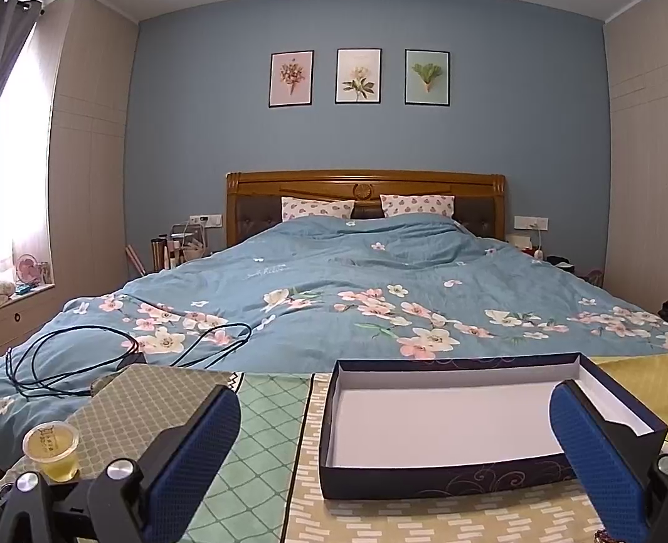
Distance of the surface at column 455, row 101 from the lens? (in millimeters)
Roughly 2270 mm.
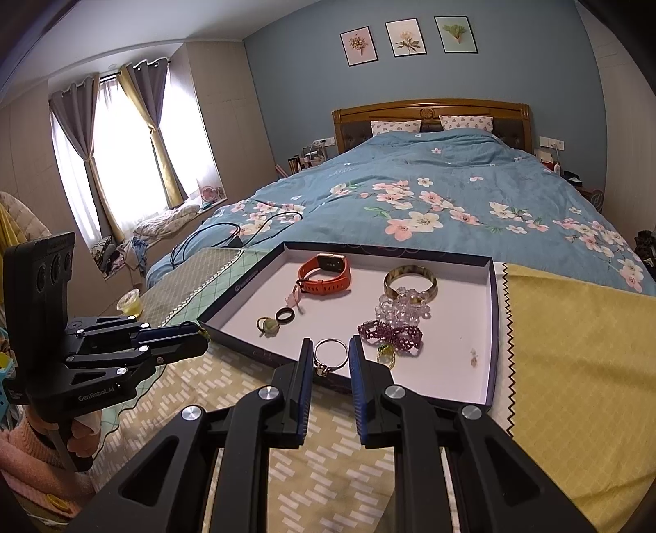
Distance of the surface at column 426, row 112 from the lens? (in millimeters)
Roughly 1624 mm.
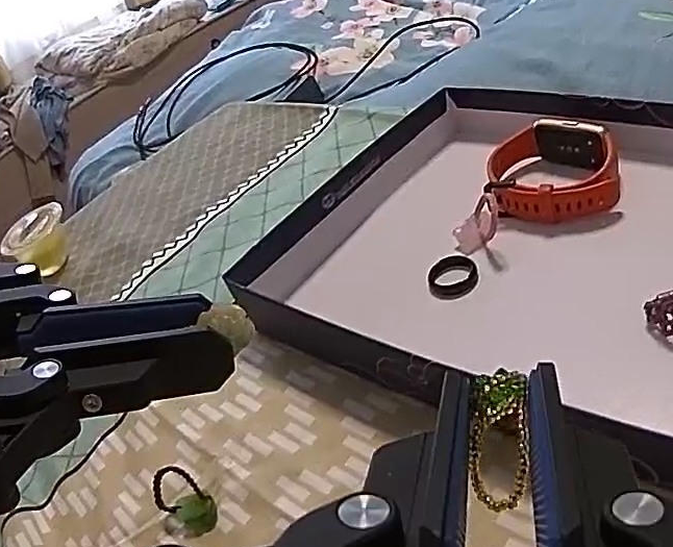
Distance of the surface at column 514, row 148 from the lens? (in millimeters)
Roughly 323 mm.
